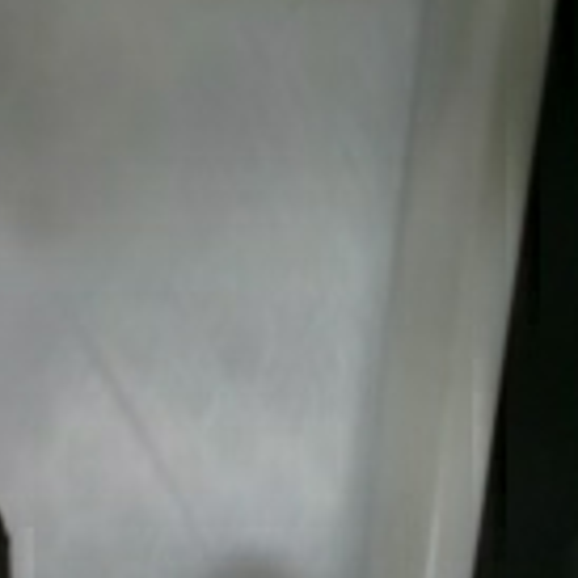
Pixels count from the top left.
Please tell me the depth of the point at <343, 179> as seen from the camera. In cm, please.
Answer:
around 11.9 cm
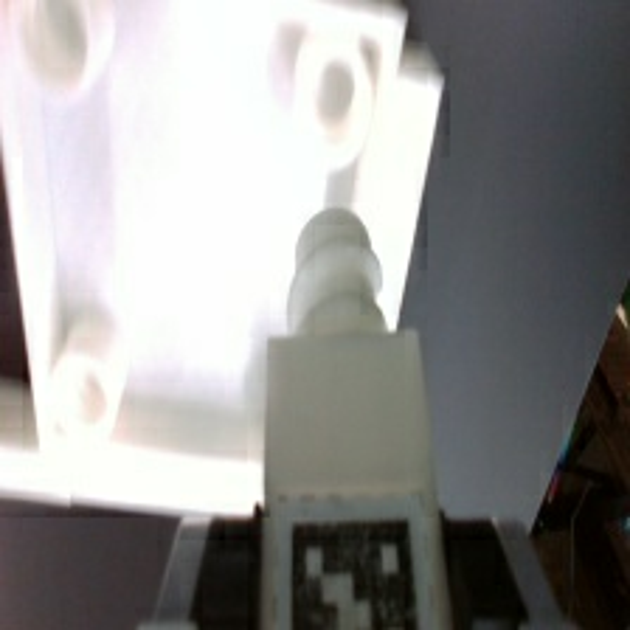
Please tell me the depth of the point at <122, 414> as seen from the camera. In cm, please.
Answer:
around 26.5 cm
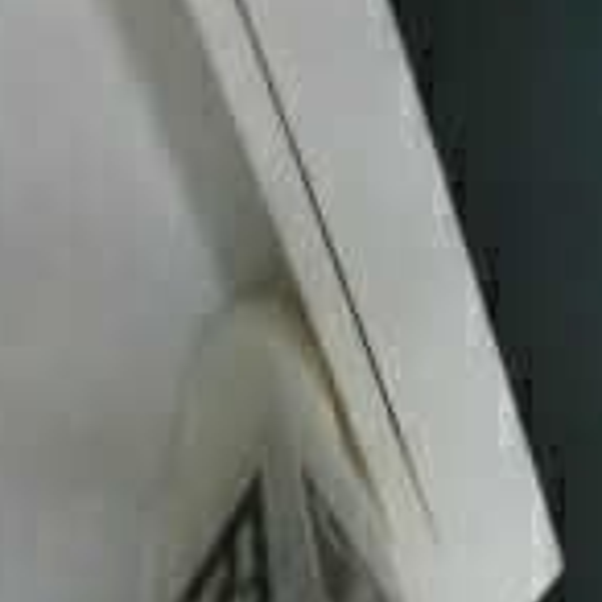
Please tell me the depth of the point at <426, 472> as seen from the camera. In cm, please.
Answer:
around 12.4 cm
